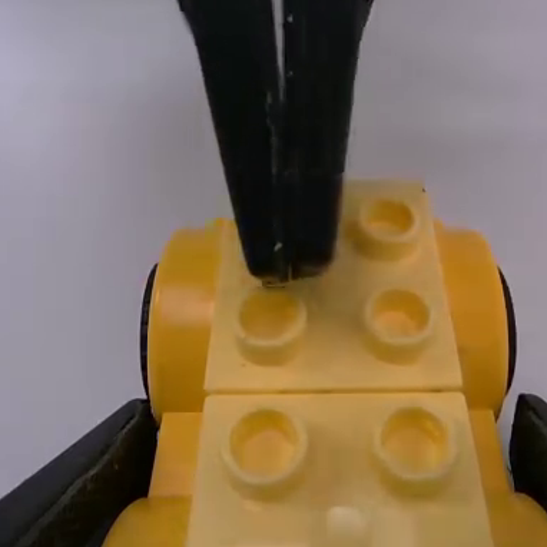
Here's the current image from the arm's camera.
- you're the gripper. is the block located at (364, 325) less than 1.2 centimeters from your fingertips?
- Nope
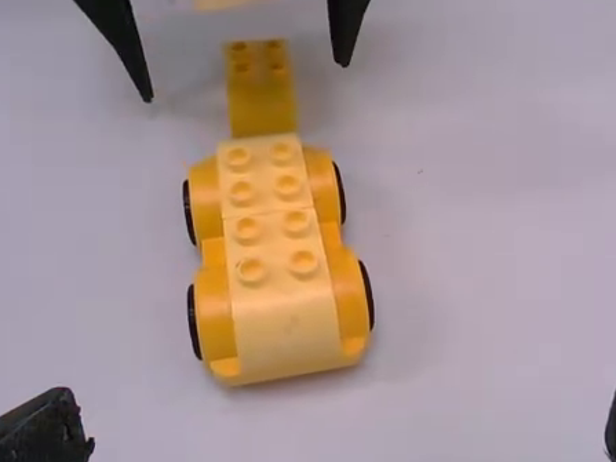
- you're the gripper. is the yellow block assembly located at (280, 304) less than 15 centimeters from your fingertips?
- Yep
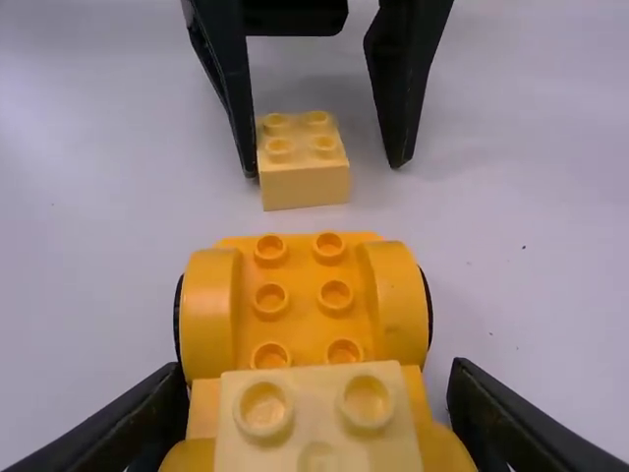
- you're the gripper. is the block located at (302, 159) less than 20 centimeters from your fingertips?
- Yep
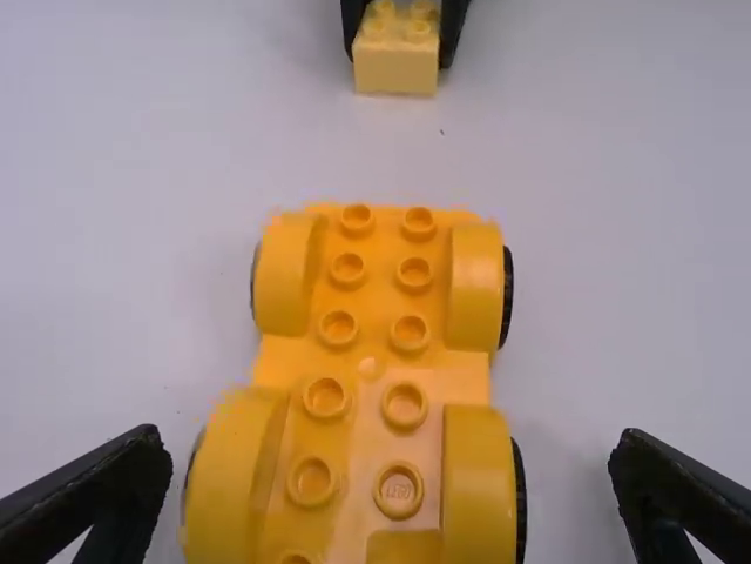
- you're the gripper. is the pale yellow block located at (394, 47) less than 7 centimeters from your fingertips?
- Nope
